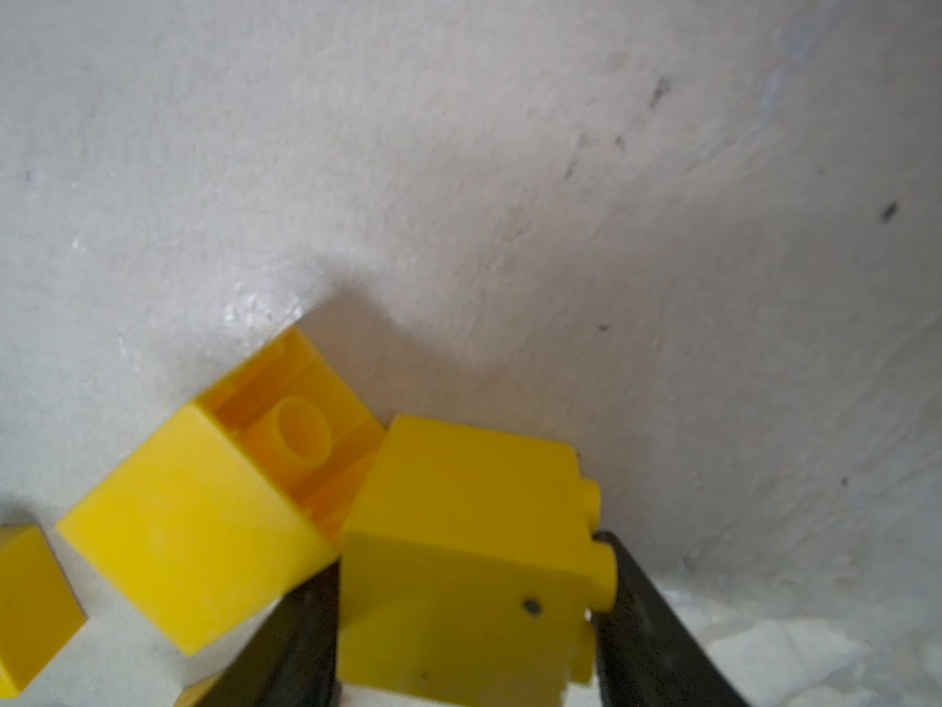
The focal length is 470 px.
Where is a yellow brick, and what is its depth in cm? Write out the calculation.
Pixel: (212, 523)
Edges: (169, 419), (306, 578)
Size in pixels = √((306 − 169)² + (578 − 419)²) = 210 px
Real size ≈ 3.1 cm
Depth = focal length × real size ÷ size in pixels = 470 × 3.1 ÷ 210 = 6.9 cm
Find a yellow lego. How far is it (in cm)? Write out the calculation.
Pixel: (477, 572)
Edges: (344, 545), (614, 593)
Size in pixels = √((614 − 344)² + (593 − 545)²) = 274 px
Real size ≈ 4.2 cm
Depth = focal length × real size ÷ size in pixels = 470 × 4.2 ÷ 274 = 7.2 cm
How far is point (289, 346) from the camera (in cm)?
9.0
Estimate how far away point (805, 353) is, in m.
0.088
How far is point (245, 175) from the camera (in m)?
0.088
